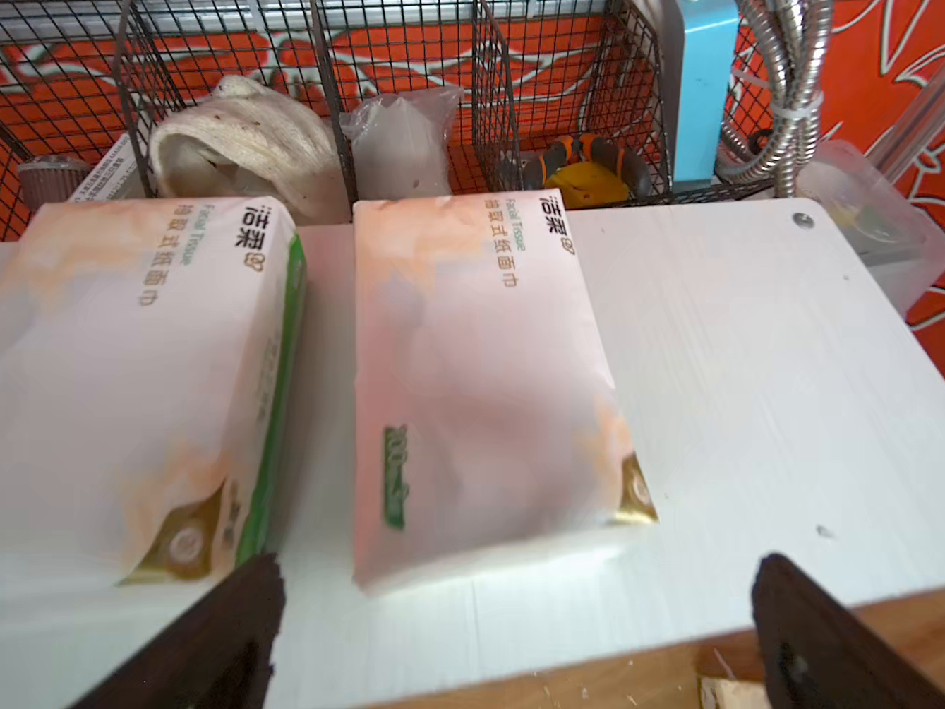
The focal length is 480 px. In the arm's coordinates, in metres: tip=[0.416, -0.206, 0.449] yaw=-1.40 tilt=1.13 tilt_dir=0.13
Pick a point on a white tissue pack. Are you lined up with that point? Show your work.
White tissue pack: pixel (500, 477)
Spot straight below the gripper: (486, 628)
Gap right in the picture ≈ 0.000 m
Gap up in the picture ≈ 0.028 m
Picture right, in the arm's axes = (cos(yaw), sin(yaw)) = (cos(-1.40), sin(-1.40)) = (0.170, -0.985)
Picture up, in the arm's axes = (-sin(yaw), cos(yaw)) = (0.985, 0.170)
Move = gap right × picture right + gap up × picture up = 0.000 × (0.170, -0.985) + 0.028 × (0.985, 0.170) = (0.028, 0.005) m
Goal = tip + move = (0.416, -0.206) + (0.028, 0.005) = (0.444, -0.201) m
Distance to move = √(0.028² + 0.005²) = 0.028 m
Lined up (within 0.02 m)? 0.028 ≥ 0.02, so no
